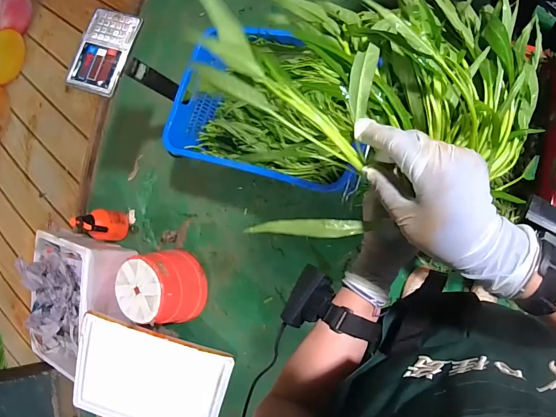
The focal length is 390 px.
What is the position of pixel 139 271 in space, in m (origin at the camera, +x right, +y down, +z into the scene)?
(-0.519, 0.231, 1.362)

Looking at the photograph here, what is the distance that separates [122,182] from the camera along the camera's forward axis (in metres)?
1.834

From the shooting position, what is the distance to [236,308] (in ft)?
4.831

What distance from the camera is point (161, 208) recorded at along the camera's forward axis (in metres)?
1.679

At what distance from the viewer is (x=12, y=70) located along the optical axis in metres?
1.343

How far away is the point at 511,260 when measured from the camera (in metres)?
0.235

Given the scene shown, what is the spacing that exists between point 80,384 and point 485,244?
1631mm

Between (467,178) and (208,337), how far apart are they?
4.679 feet

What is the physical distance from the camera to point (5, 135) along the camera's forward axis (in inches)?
56.72

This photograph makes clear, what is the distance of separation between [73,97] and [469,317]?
6.687ft

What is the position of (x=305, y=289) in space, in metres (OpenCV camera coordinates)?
(0.030, 0.088, 0.415)

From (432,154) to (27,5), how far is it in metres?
1.964

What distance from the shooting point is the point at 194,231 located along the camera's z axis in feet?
5.216

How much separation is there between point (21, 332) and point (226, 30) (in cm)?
197.0

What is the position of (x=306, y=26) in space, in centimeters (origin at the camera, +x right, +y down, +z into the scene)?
(2.3, -17.1, 33.5)

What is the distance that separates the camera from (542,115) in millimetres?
866

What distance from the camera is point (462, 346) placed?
0.227m
